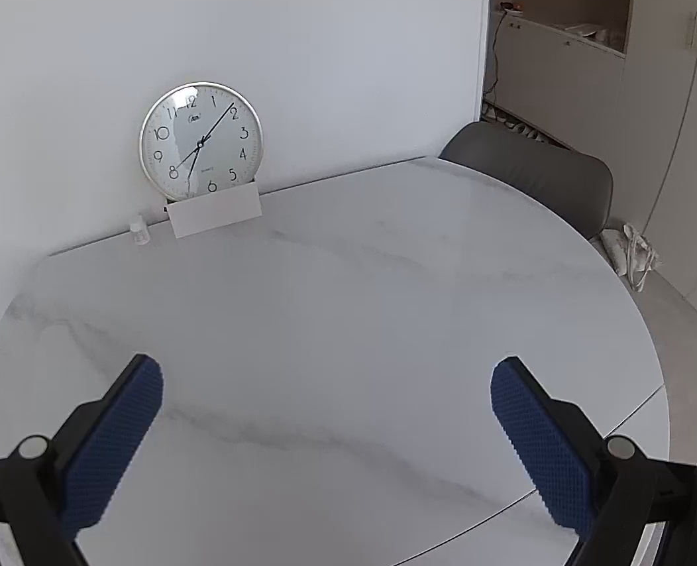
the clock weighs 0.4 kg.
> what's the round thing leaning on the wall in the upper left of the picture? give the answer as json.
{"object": "clock"}
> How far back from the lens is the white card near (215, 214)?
I'd say 31.4 in.
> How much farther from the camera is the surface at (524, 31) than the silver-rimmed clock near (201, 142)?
Roughly 45.7 in farther from the camera.
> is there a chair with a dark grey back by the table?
yes, there's a dark grey chair back at the table's far right edge.
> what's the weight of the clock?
the clock weighs 0.4 kg.
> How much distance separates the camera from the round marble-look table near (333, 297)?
25.8 in from the camera.
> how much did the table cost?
can't tell from the photo
